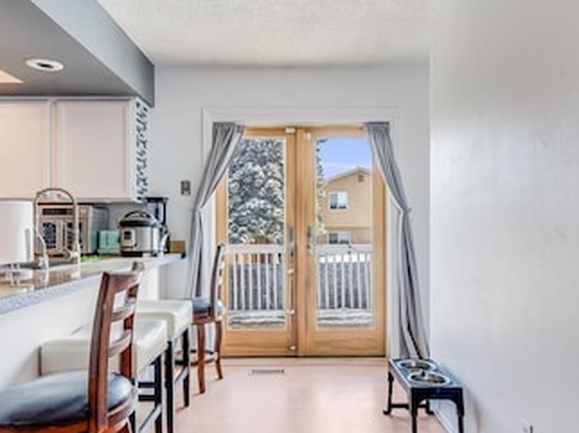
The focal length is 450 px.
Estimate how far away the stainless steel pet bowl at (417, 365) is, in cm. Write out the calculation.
Endpoints: (394, 364), (435, 364)
Actual size ~ 24.7 cm
Apparent size = 435 - 394 = 41 px
Depth = focal length * actual size / apparent size = 450 * 24.7 / 41 = 271.1 cm
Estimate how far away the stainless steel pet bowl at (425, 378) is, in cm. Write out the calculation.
Endpoints: (408, 377), (447, 379)
Actual size ~ 21.2 cm
Apparent size = sqrt((447 - 408)**2 + (379 - 377)**2) = 39 px
Depth = focal length * actual size / apparent size = 450 * 21.2 / 39 = 244.6 cm
